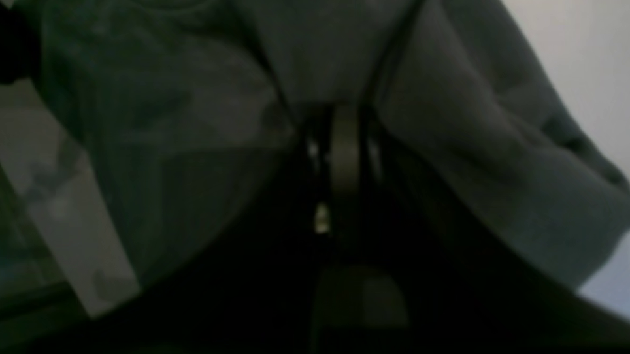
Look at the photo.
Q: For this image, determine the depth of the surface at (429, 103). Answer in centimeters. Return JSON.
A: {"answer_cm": 11.8}
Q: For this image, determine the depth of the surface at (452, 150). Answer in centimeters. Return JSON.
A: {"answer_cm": 11.9}
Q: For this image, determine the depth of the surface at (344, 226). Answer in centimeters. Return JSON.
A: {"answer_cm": 10.0}
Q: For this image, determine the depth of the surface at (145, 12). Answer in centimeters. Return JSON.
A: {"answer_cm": 16.6}
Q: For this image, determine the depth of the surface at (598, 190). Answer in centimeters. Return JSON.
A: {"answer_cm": 10.5}
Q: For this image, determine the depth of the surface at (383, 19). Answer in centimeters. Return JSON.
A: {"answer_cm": 12.1}
